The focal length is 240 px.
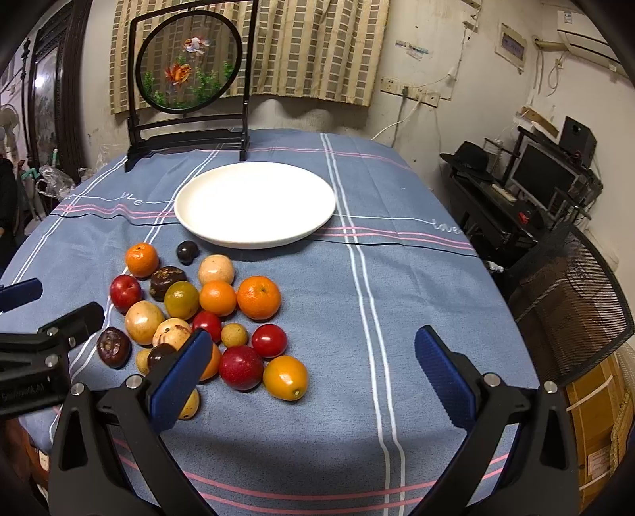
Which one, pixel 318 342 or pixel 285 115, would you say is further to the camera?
pixel 285 115

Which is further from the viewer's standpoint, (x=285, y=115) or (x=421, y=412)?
(x=285, y=115)

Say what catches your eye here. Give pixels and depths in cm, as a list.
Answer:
- yellow-orange fruit [286, 377]: 17.0 cm

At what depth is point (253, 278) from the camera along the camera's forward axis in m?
0.241

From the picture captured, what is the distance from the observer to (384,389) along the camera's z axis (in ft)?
0.652

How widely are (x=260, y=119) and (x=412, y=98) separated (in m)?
0.815

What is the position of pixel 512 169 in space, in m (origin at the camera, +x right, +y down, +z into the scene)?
(1.233, -0.561, 1.073)

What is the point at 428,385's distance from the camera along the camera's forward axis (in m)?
0.201

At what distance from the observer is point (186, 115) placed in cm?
50.7

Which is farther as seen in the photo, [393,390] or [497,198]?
[497,198]

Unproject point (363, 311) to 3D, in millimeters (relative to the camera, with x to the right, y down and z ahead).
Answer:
(55, 57, 263)

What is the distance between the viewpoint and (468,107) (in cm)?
100.5

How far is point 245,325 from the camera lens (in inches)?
9.38

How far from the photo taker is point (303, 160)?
0.548 metres

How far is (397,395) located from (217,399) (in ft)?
0.537

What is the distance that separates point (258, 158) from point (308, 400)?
542 mm

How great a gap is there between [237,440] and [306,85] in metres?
1.251

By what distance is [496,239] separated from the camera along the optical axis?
79.6 cm
